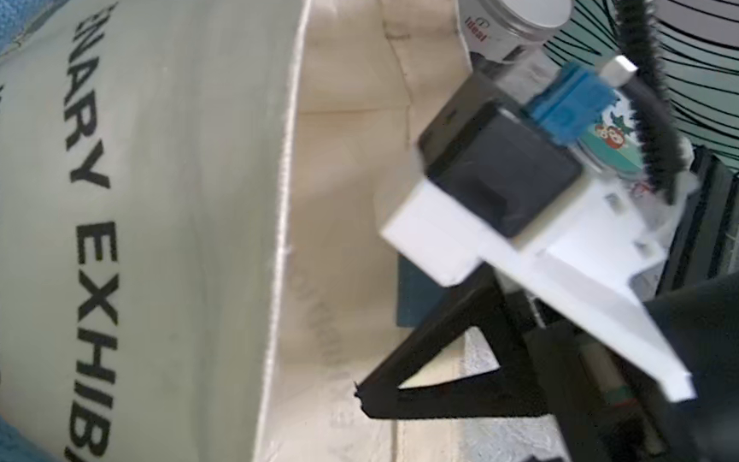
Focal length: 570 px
Operator: Which sits further from the lens, the surface at [472, 26] or the surface at [522, 204]?
Robot: the surface at [472, 26]
Operator: The surface at [80, 150] or the surface at [725, 136]: which one is nearer the camera?
Robot: the surface at [80, 150]
Operator: I'm checking: the surface at [54, 334] further than 20 centimetres from the camera? True or false?
Robot: false
Operator: Which of the surface at [441, 337] and the surface at [69, 218] is at the front, depth-wise?
Robot: the surface at [69, 218]
Operator: how far is it the surface at [725, 136] to the surface at [80, 150]
A rough figure will do. Write numbers in words.
Robot: seventy-one centimetres
